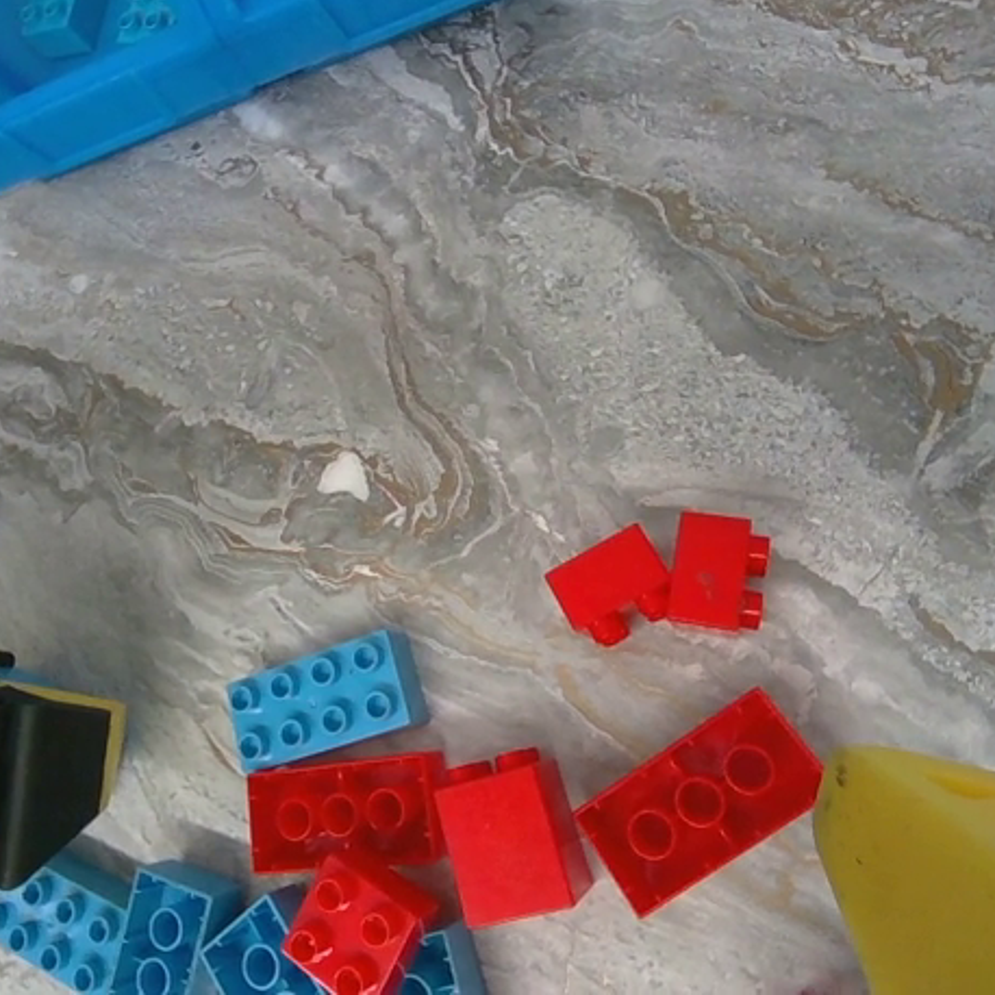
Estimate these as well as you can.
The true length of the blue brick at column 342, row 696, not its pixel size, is 66 mm.
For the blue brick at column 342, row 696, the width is 31 mm.
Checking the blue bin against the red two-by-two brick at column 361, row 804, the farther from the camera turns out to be the blue bin.
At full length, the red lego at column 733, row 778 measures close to 63 mm.
